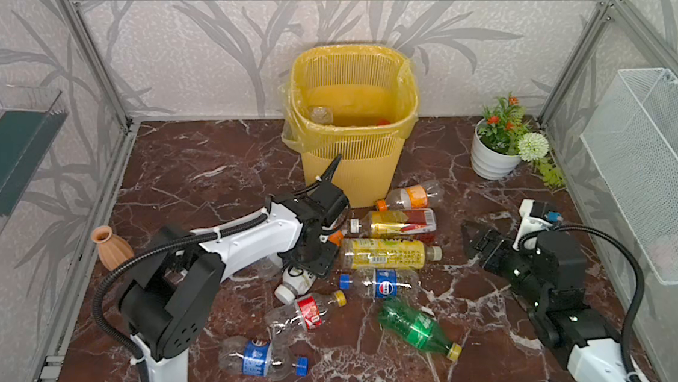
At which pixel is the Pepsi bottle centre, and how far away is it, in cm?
(375, 282), 87.1 cm
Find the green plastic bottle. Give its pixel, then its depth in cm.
(420, 328), 81.2 cm
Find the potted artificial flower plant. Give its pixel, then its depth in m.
(506, 136), 1.000 m
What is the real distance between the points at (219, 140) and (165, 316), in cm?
74.4
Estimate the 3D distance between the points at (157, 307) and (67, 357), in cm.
50.0
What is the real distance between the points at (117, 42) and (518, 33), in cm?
97.6
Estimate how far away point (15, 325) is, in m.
0.839
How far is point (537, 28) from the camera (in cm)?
106.1
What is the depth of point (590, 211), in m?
1.092
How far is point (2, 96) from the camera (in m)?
0.793
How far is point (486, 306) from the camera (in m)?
0.901
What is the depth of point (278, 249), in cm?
63.8
